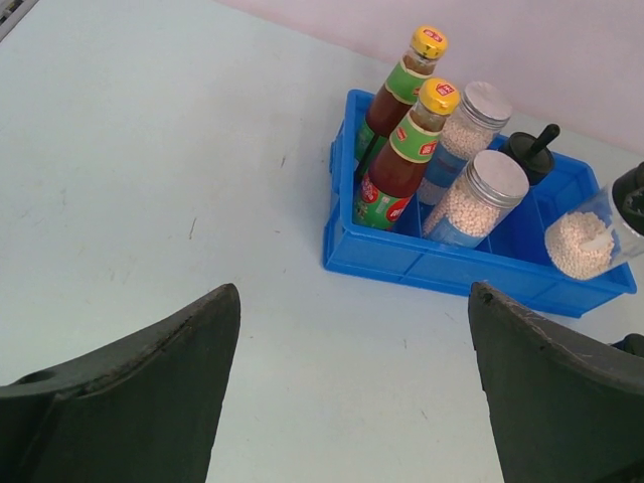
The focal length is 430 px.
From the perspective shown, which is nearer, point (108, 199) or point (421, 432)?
point (421, 432)

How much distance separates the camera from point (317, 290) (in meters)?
0.44

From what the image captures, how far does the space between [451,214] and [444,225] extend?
15 mm

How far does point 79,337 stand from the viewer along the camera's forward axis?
358 mm

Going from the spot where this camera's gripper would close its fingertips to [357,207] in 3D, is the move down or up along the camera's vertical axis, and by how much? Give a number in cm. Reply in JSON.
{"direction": "up", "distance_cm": 5.3}

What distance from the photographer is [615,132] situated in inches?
29.47

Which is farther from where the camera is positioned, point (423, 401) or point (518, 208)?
point (518, 208)

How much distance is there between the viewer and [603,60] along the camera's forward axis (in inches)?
25.33

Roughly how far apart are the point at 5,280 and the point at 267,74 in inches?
15.08

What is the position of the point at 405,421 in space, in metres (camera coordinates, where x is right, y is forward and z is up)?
(0.077, 0.390, -0.165)

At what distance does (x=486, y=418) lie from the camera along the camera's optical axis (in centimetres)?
41.2

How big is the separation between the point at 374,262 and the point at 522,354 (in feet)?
1.10

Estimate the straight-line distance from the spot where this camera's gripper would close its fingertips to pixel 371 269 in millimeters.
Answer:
297

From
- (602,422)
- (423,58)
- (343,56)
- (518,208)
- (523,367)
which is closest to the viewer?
(602,422)

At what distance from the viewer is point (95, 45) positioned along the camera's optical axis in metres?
0.53

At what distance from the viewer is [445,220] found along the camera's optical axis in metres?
0.41

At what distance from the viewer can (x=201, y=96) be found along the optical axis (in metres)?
0.53

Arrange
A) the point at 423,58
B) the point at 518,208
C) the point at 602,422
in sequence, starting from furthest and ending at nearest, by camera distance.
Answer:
the point at 518,208, the point at 423,58, the point at 602,422

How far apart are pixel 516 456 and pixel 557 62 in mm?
729

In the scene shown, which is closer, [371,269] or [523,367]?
[523,367]

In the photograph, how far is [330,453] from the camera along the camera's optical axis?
359mm

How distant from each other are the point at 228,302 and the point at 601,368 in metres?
0.10

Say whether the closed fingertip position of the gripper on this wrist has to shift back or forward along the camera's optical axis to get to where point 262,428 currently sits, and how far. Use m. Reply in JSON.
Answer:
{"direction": "forward", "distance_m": 0.208}

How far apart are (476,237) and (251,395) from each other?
0.25 meters

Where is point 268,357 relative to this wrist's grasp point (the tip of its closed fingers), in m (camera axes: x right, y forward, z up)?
(-0.058, 0.240, -0.085)

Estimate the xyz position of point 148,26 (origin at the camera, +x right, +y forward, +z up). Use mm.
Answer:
(-221, 572, 276)

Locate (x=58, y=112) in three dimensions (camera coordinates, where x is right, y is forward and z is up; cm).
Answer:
(-26.9, 46.5, 13.3)
